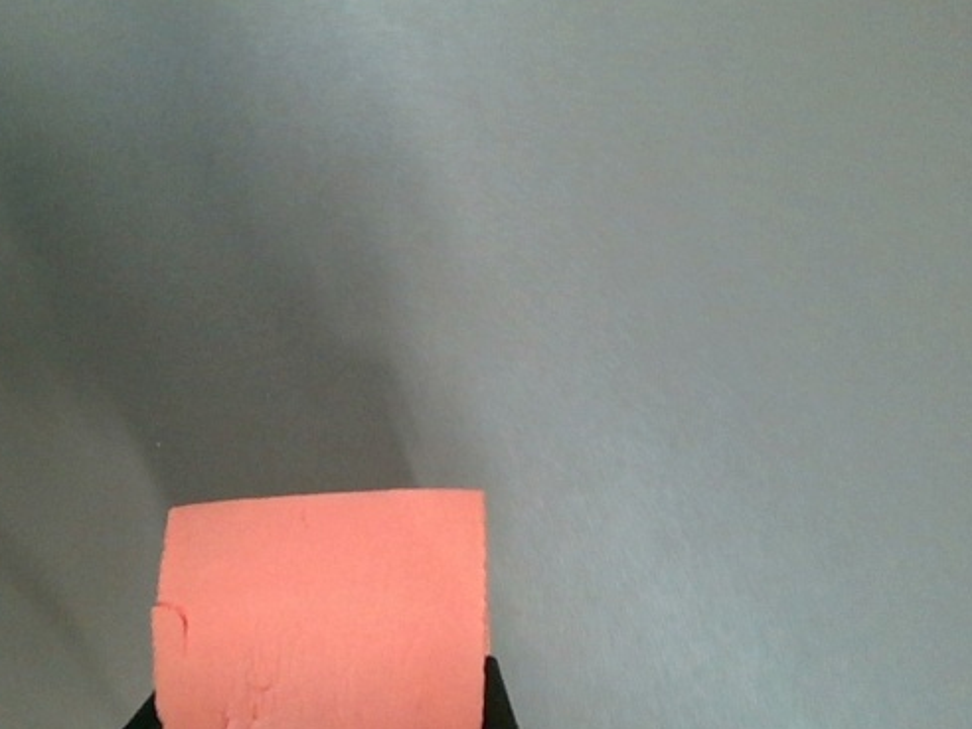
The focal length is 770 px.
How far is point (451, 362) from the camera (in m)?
0.232
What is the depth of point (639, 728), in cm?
23.6
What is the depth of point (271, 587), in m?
0.145
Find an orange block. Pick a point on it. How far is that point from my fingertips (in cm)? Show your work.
Where the fingertips would meet: pixel (335, 706), depth ≈ 16.4 cm
Orange block: pixel (323, 617), depth ≈ 14.1 cm
Ahead = object depth - fingertip depth = 14.1 - 16.4 = -2.3 cm
Right of the fingertips ≈ -0.1 cm
Down from the fingertips ≈ -2.5 cm
Straight-line distance = √(ahead² + right² + down²) = √((-2.3)² + (-0.1)² + (-2.5)²) = 3.4 cm
